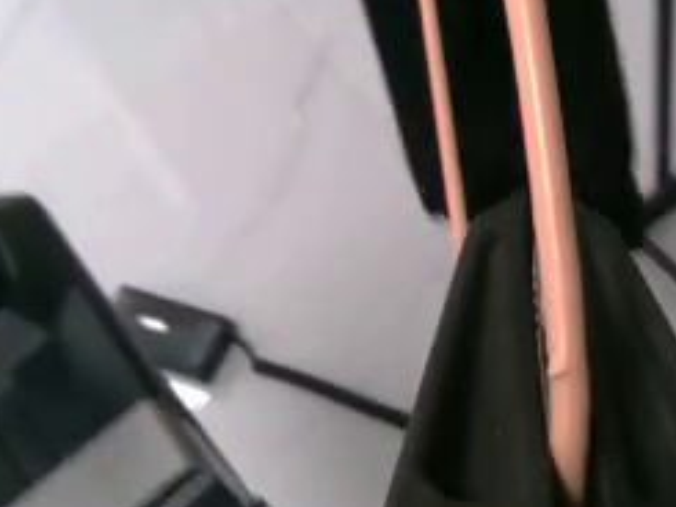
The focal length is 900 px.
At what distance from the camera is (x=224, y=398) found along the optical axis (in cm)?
132.8

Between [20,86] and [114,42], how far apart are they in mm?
201

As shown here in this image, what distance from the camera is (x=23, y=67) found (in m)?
1.887

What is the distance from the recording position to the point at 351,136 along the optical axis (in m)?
1.545

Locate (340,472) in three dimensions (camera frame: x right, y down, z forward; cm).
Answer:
(0.7, 29.4, 121.4)

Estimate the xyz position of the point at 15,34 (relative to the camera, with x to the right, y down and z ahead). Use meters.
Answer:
(-0.660, -0.456, 1.953)

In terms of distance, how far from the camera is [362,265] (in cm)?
139.1

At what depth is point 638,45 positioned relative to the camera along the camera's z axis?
1465 mm

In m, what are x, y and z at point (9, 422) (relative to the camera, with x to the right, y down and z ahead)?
(-0.174, 0.091, 0.509)

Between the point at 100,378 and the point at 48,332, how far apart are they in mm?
51

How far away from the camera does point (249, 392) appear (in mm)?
1324

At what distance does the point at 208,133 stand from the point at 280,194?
21.5 centimetres

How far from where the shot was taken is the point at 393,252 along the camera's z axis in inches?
54.92

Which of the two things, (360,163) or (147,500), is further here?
(360,163)

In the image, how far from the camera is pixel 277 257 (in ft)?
4.720

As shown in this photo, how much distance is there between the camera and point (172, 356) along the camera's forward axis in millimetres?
1342

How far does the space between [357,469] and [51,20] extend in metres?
1.229

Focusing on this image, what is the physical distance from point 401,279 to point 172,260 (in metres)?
0.389

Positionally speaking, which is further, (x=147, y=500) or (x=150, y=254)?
(x=150, y=254)

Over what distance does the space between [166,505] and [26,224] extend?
215 millimetres
